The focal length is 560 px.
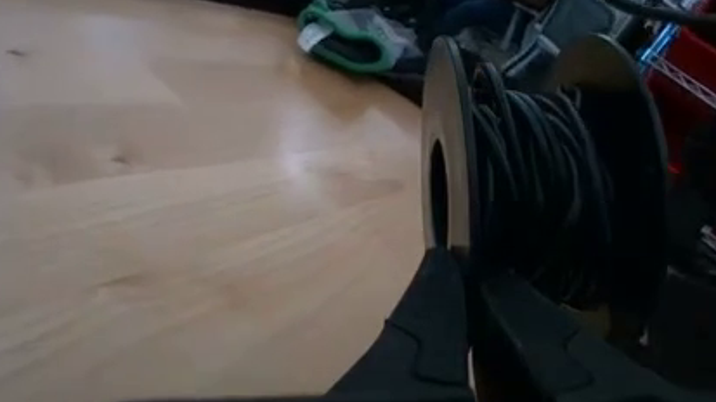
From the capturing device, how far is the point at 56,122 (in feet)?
0.728

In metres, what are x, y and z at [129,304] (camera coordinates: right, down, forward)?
(-0.066, 0.030, 0.172)

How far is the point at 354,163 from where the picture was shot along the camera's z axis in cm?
32.2

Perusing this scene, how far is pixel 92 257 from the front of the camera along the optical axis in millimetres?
179

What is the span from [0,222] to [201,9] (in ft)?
0.856

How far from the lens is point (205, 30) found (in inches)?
14.53

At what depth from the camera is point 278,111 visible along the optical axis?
12.83 inches

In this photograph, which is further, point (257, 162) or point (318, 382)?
point (257, 162)

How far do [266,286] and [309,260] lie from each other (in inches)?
1.13

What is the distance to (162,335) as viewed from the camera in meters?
0.168

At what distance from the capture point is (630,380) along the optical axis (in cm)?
5.9

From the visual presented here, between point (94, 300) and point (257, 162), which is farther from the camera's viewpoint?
point (257, 162)

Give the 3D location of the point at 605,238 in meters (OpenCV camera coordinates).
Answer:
(0.056, 0.008, 0.121)

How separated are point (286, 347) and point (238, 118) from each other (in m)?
0.144

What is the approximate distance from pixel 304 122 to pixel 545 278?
0.233 m

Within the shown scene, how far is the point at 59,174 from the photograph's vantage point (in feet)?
0.658

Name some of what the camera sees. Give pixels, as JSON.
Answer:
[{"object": "cable spool", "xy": [559, 181]}]

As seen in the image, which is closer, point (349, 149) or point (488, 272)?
point (488, 272)
